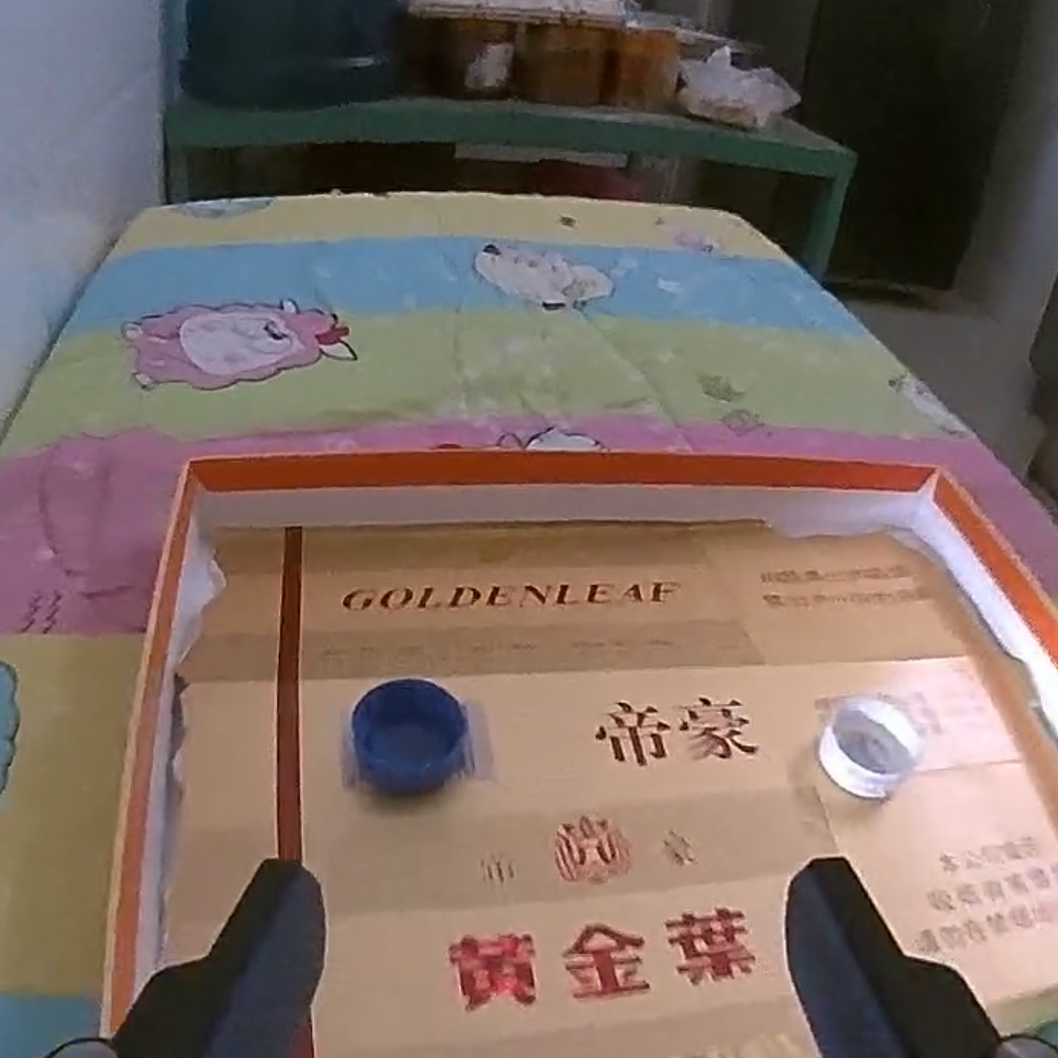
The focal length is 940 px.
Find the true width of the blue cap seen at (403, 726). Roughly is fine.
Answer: 31 mm.
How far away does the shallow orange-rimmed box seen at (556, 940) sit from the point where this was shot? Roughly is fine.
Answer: 222 mm.
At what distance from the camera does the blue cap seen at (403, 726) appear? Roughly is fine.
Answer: 250 mm.
